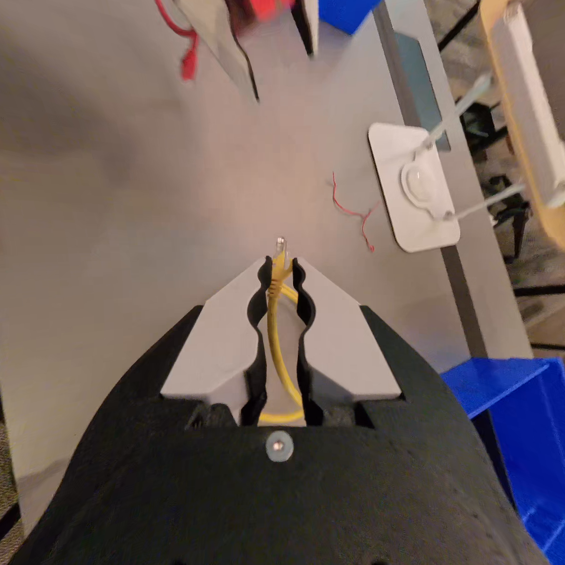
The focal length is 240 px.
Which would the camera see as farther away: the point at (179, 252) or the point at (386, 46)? the point at (386, 46)
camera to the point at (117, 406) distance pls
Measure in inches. 2.4 in
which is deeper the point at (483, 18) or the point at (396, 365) the point at (483, 18)
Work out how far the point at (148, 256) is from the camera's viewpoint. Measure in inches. 9.5 in
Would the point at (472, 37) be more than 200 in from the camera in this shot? nope
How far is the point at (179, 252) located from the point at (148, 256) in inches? 1.1 in
